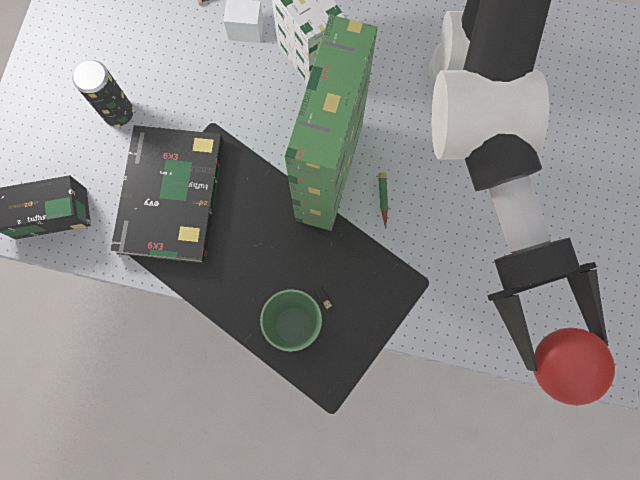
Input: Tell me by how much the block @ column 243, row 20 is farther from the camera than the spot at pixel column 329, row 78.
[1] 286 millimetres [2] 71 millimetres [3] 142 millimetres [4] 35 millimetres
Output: [1] 286 millimetres
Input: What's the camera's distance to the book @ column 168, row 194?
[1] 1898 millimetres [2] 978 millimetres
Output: [2] 978 millimetres
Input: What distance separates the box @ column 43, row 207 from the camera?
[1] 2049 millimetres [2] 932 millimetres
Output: [2] 932 millimetres
